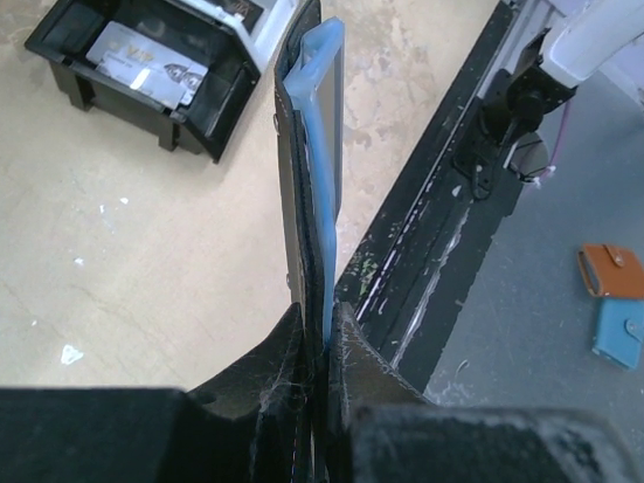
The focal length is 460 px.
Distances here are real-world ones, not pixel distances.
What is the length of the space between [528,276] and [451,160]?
18.6 cm

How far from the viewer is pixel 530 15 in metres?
0.722

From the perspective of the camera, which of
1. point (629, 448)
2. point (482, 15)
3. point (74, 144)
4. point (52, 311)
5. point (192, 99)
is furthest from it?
point (482, 15)

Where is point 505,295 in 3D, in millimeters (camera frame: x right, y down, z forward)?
(237, 69, 574)

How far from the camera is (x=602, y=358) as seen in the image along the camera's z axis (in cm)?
60.0

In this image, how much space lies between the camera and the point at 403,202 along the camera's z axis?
568 millimetres

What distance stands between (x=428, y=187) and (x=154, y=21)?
0.367m

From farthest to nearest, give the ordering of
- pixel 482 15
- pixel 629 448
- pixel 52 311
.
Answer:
pixel 482 15 → pixel 629 448 → pixel 52 311

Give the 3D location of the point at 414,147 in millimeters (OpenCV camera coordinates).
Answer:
(122, -123, 592)

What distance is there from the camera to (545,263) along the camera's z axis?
60.7 centimetres

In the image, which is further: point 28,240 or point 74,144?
point 74,144

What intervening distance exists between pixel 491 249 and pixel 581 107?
12.84 inches

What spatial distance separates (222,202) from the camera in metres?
0.493

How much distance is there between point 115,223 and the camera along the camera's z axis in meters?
0.455

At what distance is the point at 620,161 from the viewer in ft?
2.311

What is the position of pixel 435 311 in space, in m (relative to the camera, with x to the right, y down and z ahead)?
(0.136, 0.084, 0.537)

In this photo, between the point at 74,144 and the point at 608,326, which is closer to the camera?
the point at 74,144

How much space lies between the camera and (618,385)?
600mm

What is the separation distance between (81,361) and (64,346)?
0.065 ft

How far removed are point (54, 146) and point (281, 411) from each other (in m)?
0.476

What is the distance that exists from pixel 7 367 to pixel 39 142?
0.687ft

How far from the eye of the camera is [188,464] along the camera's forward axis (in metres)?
0.036
